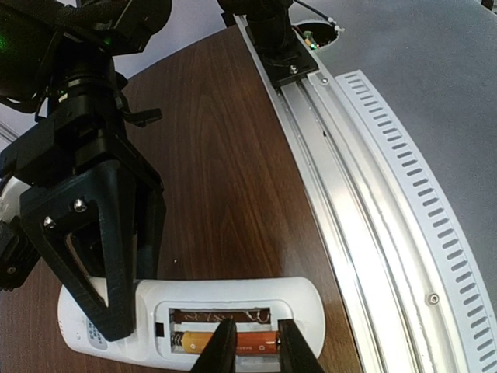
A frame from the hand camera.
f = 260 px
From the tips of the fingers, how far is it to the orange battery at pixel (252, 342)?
Approximately 0.3 in.
